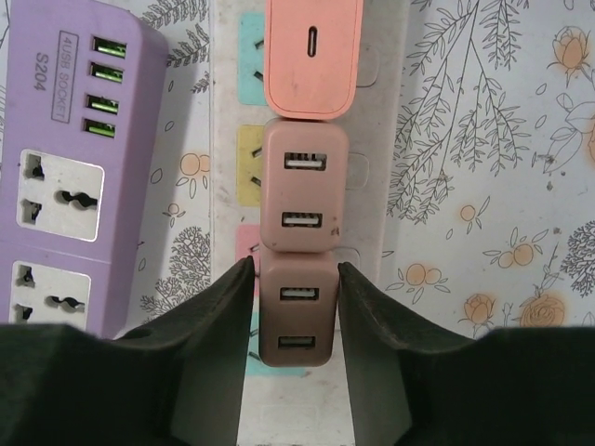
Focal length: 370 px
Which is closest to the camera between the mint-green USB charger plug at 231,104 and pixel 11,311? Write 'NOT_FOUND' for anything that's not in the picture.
NOT_FOUND
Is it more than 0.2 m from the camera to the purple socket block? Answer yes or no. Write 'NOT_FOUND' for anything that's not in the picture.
No
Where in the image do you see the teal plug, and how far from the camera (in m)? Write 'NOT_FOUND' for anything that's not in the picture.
NOT_FOUND
